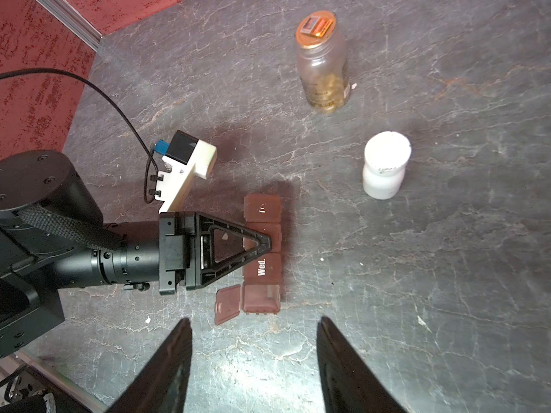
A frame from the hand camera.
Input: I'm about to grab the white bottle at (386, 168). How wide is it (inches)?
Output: around 1.3in
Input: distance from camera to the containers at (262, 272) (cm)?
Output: around 23.7cm
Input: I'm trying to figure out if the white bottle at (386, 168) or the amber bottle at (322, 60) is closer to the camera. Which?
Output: the white bottle
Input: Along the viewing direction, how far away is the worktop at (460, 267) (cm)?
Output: around 20.1cm
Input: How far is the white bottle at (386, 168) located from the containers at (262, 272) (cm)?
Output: around 14.3cm
